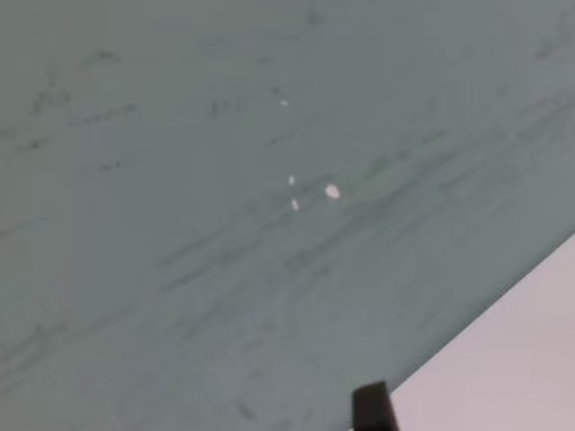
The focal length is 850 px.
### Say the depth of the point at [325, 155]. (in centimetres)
approx. 48.3 centimetres

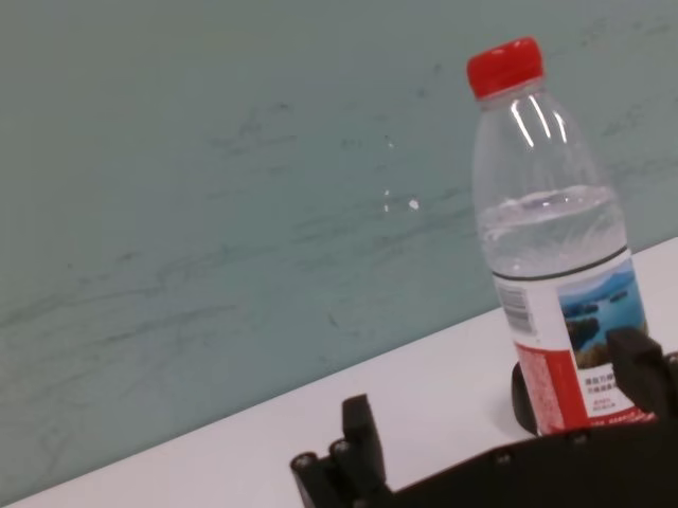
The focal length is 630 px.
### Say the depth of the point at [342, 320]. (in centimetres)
approx. 58.1 centimetres

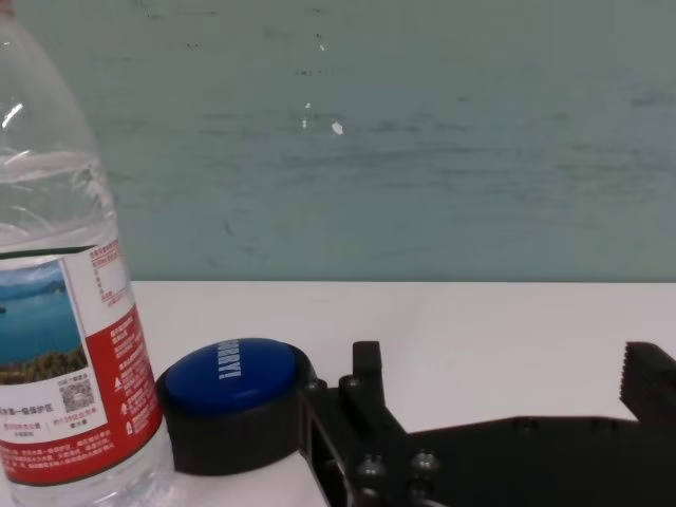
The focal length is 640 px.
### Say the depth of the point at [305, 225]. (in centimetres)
approx. 51.8 centimetres

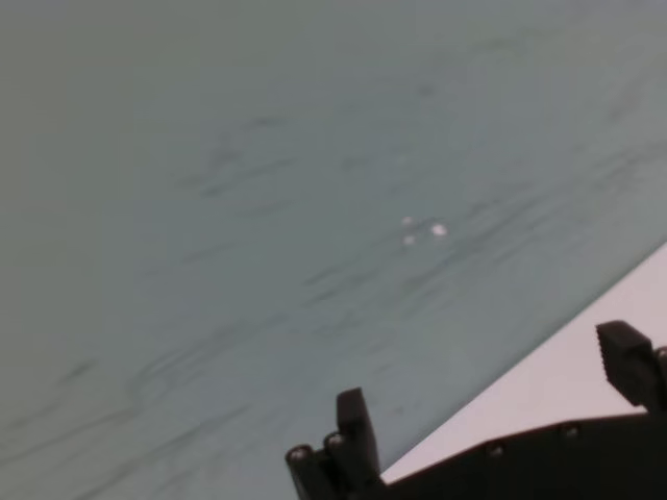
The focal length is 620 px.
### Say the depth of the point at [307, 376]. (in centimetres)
approx. 39.7 centimetres

